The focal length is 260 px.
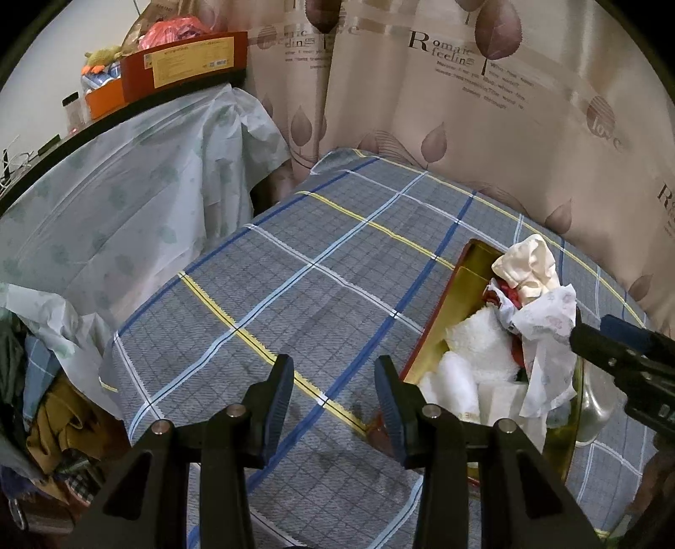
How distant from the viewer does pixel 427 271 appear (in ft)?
0.954

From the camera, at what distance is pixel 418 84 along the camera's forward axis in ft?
1.168

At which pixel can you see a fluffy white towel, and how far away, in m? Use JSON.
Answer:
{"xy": [481, 342], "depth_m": 0.186}

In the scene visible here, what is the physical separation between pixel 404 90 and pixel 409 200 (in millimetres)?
252

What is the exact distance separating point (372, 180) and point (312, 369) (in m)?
0.345

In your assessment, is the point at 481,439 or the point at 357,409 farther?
the point at 357,409

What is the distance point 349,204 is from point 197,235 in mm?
454

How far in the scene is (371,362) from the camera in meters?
0.215

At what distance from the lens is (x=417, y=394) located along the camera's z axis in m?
0.086

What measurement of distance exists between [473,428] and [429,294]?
0.696ft

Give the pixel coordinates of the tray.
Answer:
(460, 275)

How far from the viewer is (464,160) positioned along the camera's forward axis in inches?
16.05

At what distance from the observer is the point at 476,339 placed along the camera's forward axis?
18.9cm

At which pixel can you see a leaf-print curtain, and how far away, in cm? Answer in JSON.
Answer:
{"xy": [464, 127], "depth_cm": 36.0}

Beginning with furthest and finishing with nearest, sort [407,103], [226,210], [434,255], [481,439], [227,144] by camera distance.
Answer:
[226,210] > [227,144] > [407,103] > [434,255] > [481,439]

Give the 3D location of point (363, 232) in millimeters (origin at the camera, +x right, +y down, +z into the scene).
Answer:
(39, -75, 326)

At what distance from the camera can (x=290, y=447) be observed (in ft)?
0.542

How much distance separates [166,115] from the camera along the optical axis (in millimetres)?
412

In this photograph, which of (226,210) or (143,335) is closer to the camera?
(143,335)

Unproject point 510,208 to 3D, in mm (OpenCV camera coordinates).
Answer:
(342, -160, 396)
